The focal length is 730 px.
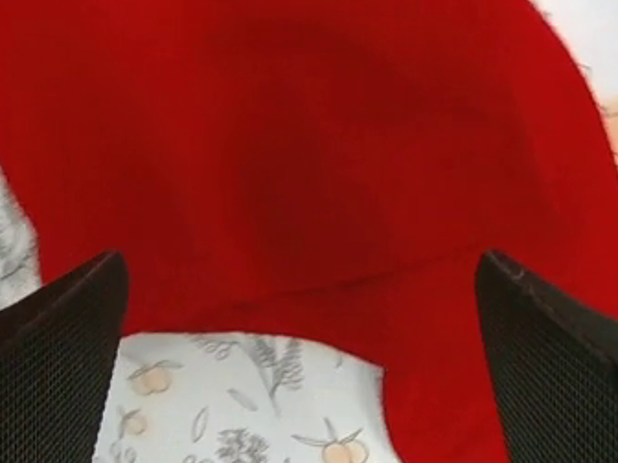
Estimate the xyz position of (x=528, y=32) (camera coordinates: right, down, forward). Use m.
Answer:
(0.059, -0.053, 0.189)

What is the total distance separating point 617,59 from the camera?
19.4 centimetres

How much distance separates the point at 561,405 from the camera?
10.2 centimetres

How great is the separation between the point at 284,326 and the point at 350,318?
0.021m

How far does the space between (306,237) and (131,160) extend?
5.7cm

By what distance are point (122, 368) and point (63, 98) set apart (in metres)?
0.093

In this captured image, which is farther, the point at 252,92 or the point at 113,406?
the point at 113,406

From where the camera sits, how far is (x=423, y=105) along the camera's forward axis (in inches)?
7.87

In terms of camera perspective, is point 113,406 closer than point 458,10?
No

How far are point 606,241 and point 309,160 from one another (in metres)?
0.088

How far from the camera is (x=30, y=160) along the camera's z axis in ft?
0.716

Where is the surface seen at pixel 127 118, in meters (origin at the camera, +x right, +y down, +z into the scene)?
(-0.053, -0.033, 0.211)

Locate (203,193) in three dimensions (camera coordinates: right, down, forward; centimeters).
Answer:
(-3.2, -1.2, 21.7)

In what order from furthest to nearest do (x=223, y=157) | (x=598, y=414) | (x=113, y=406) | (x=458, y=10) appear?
1. (x=113, y=406)
2. (x=223, y=157)
3. (x=458, y=10)
4. (x=598, y=414)

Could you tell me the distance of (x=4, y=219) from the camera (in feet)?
0.765

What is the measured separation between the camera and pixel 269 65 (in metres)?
0.202

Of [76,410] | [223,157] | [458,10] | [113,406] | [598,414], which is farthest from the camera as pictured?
[113,406]

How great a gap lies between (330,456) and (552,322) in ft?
0.519

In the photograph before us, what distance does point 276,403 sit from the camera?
243mm

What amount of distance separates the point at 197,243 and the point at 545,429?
0.136 metres

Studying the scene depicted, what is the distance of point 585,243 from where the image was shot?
208 mm

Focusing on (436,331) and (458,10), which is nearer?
(458,10)

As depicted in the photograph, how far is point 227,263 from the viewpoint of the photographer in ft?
0.735
